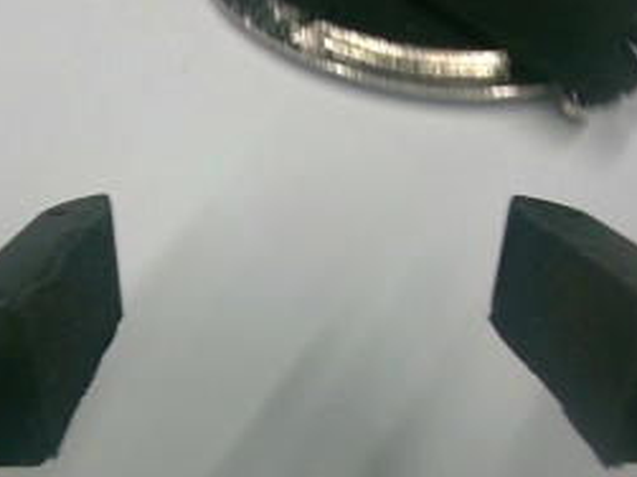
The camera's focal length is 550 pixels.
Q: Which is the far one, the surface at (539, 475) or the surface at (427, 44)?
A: The surface at (427, 44)
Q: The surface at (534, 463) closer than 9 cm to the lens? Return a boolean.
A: False
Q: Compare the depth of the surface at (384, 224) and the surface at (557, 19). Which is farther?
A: The surface at (557, 19)
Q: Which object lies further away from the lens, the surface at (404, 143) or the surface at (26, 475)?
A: The surface at (404, 143)
